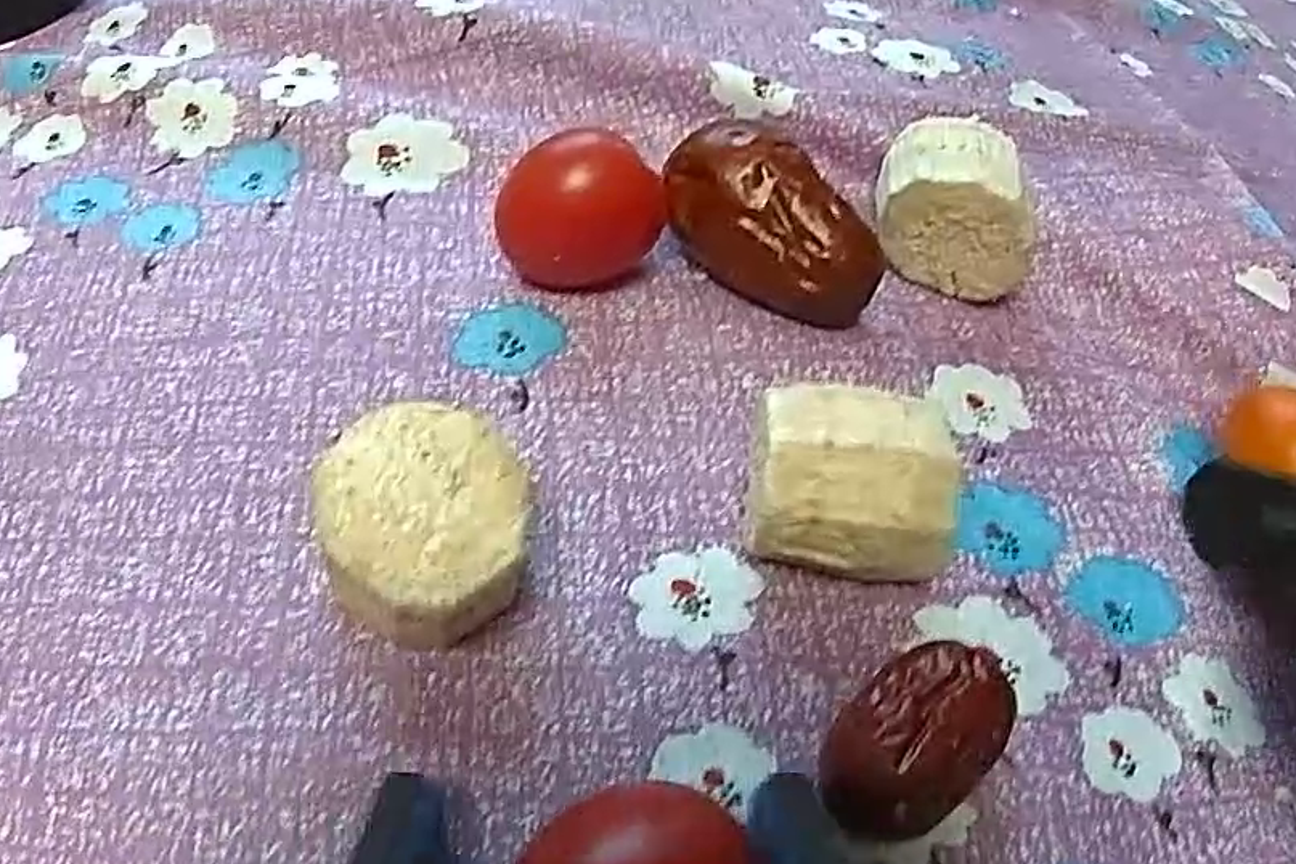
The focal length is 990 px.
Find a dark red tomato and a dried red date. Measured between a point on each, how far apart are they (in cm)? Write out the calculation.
Dark red tomato: pixel (583, 206), depth: about 17.5 cm
Dried red date: pixel (932, 721), depth: about 12.4 cm
Difference in the image plane: about 9.7 cm
Depth difference = 17.5 - 12.4 = 5.1 cm
Distance = sqrt(difference in the image plane^2 + depth difference^2) = sqrt(9.7^2 + 5.1^2) = 11.0 cm
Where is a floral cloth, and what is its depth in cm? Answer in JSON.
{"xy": [66, 301], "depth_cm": 18.0}
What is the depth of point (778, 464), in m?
0.140
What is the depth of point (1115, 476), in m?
0.175
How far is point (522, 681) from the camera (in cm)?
14.2
